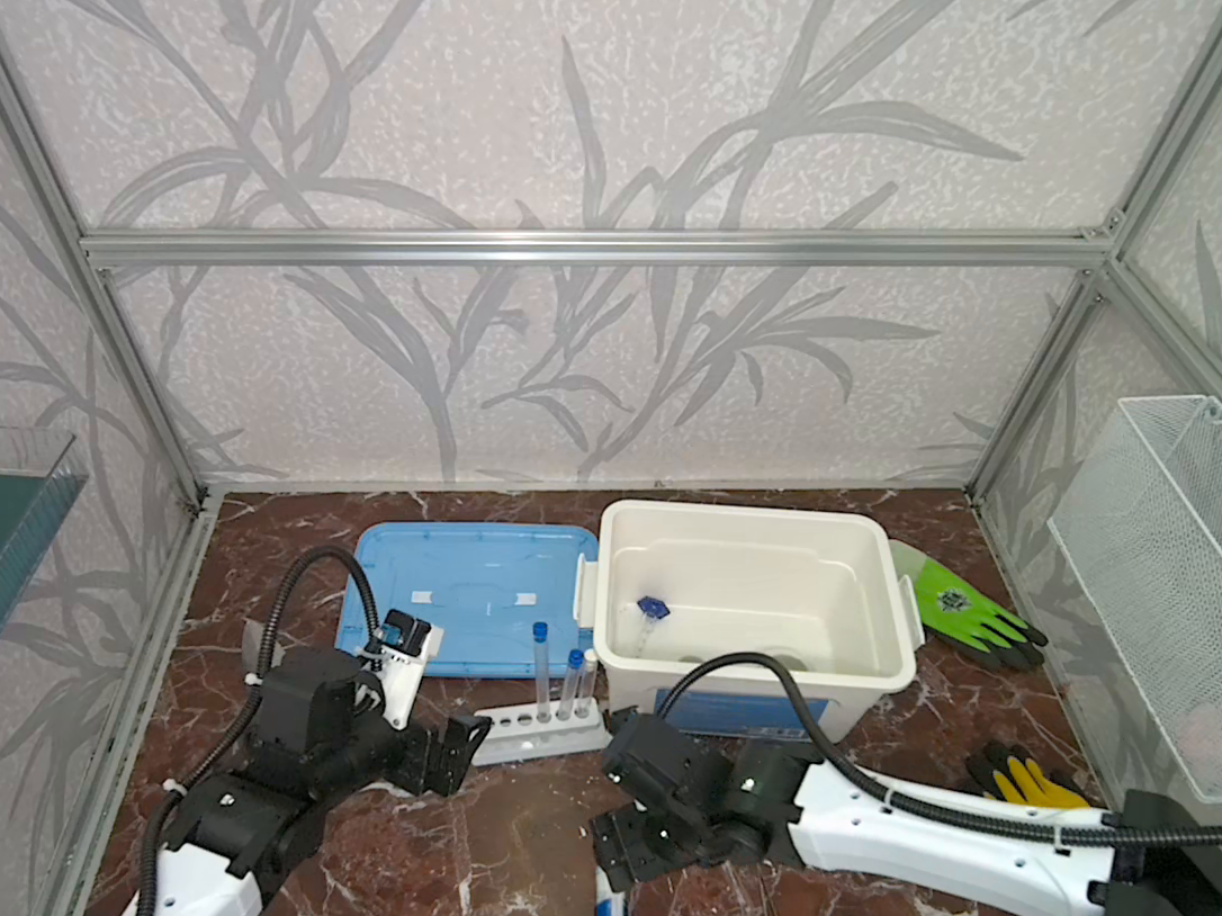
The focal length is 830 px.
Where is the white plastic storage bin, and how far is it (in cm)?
(670, 586), 108.7 cm
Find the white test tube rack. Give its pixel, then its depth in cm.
(536, 730), 94.7 cm
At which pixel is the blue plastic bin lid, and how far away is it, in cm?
(487, 587), 112.0 cm
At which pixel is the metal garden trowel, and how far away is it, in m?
(252, 629), 1.108 m
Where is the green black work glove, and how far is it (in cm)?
(950, 605), 109.4 cm
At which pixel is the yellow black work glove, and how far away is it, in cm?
(1003, 771), 92.9 cm
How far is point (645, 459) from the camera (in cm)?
126.4
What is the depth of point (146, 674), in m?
1.073
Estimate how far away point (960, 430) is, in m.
1.222
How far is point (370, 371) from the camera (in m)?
1.136
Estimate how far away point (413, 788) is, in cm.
69.6
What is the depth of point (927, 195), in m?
0.956
